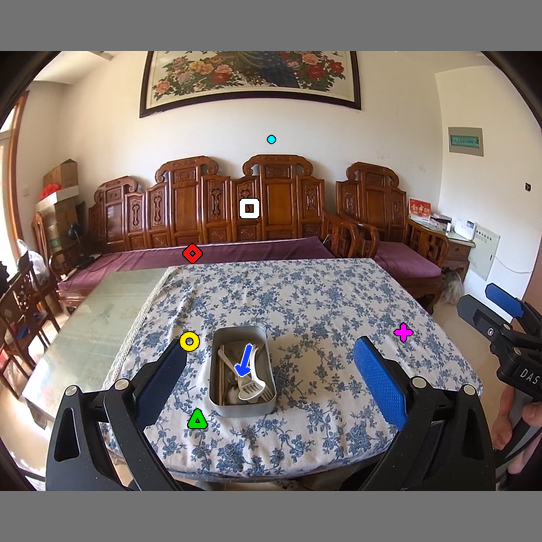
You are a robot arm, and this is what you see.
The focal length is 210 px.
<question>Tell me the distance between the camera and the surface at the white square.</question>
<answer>It's about 146.8 centimeters away.</answer>
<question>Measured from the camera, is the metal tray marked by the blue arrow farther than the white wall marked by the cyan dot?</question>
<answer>no</answer>
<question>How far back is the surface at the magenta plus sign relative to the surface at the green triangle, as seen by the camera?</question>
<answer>About 19.3 centimeters.</answer>
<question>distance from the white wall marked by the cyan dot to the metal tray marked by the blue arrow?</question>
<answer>About 155.4 centimeters, straight-line.</answer>
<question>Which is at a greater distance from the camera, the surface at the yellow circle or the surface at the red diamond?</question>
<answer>That would be the surface at the red diamond.</answer>
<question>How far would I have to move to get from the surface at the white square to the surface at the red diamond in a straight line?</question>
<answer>Somewhere around 52.7 centimeters.</answer>
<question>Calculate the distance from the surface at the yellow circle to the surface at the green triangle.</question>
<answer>Best guess: 22.6 centimeters.</answer>
